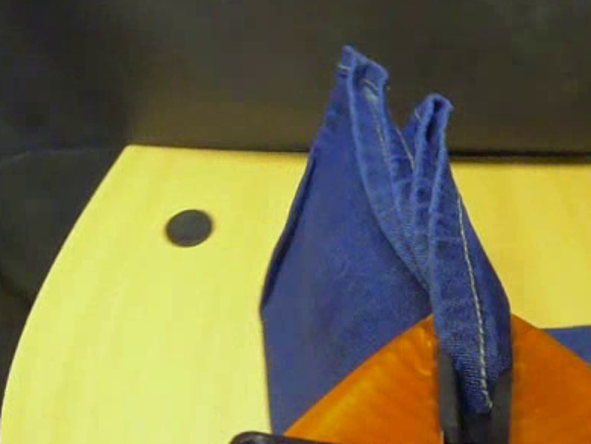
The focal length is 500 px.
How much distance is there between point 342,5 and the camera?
0.363 meters

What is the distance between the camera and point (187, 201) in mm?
522

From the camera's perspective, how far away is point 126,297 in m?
0.441

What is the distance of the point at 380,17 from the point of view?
36.4cm

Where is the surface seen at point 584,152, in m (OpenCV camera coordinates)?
(0.314, -0.080, 0.458)

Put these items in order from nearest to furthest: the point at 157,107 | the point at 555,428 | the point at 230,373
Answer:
the point at 555,428
the point at 230,373
the point at 157,107

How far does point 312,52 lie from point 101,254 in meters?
0.313

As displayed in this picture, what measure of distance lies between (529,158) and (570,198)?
0.250ft

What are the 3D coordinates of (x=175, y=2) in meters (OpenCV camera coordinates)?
(-0.125, -0.209, 0.396)

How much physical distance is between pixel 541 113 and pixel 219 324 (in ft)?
1.222

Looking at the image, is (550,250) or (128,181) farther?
(128,181)

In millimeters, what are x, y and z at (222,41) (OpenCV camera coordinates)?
(-77, -179, 422)

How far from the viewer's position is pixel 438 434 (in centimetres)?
8.7

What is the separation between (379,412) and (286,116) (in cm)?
42.1

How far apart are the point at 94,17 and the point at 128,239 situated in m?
0.247

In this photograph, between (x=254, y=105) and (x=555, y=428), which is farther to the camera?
(x=254, y=105)

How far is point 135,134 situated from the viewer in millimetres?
554

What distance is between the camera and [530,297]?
1.235 ft

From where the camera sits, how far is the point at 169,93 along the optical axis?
49.1 cm

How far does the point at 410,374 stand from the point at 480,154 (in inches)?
17.16

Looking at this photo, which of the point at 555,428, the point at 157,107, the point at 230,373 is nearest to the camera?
the point at 555,428

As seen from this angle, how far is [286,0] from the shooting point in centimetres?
37.1
